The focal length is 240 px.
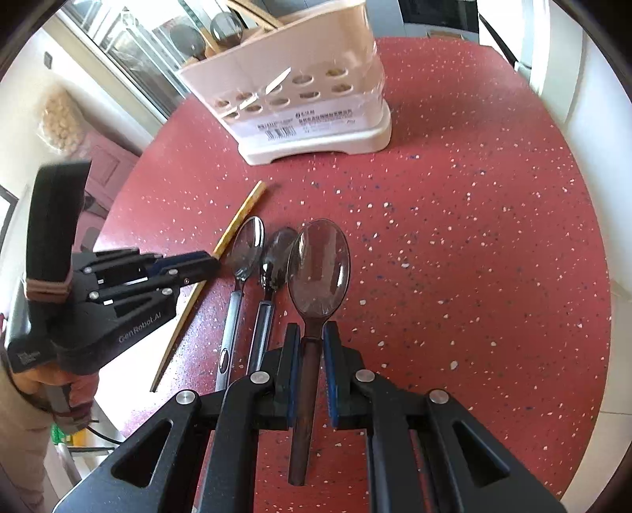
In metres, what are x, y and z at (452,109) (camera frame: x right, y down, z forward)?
(0.151, -0.170, 0.182)

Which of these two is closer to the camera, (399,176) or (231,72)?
(231,72)

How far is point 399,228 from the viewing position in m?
0.16

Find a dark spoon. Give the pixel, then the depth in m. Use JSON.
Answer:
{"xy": [318, 264], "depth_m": 0.131}

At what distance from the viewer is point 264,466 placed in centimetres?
13.2

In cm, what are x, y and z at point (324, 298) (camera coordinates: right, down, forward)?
(0.8, 1.5, 12.6)

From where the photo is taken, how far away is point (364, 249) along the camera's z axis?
166 millimetres

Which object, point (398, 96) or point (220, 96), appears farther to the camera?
point (398, 96)

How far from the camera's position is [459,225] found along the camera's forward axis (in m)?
0.15

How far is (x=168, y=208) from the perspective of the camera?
0.27 m

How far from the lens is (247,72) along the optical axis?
12.7cm

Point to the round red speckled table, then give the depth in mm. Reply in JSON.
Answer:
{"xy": [474, 236], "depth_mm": 140}

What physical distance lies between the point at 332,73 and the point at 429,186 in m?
0.11

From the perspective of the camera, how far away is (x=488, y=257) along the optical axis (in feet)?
0.43

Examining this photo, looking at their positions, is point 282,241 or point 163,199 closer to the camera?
point 282,241

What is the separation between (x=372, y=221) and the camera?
0.560 ft

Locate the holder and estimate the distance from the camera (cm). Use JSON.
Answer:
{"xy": [308, 98], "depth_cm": 15.1}

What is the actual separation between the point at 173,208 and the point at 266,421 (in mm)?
287

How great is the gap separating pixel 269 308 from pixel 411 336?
0.10 m

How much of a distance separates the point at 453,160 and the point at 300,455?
0.23m
